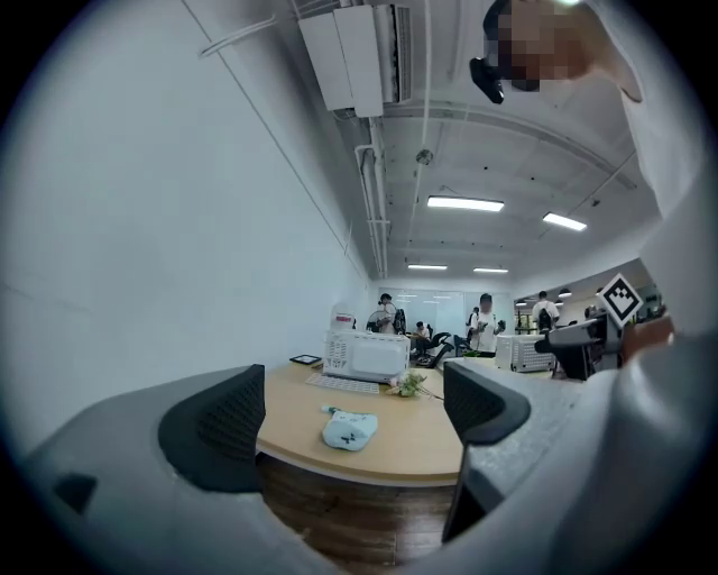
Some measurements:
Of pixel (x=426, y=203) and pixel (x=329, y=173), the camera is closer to pixel (x=329, y=173).
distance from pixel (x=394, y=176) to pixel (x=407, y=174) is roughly 0.25 m
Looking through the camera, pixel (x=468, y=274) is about 5.14 m away.
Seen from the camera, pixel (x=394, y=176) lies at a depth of 2.78 m.
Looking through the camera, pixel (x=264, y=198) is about 0.88 m away.
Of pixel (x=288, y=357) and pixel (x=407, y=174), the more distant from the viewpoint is pixel (x=407, y=174).
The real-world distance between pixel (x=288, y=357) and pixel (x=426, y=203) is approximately 3.81 m.
